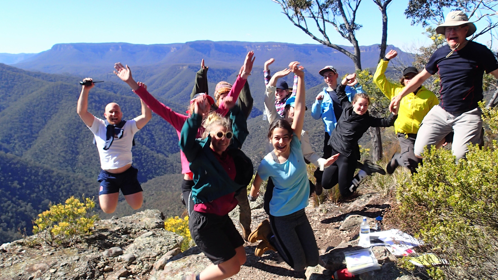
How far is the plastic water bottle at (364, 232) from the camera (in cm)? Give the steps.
Endpoints: (364, 216), (364, 247)
True span: about 36.7 cm
Span in the image = 247 - 216 = 31 px
Focal length: about 340 px
Depth = focal length * true span / span in the image = 340 * 36.7 / 31 = 402.5 cm
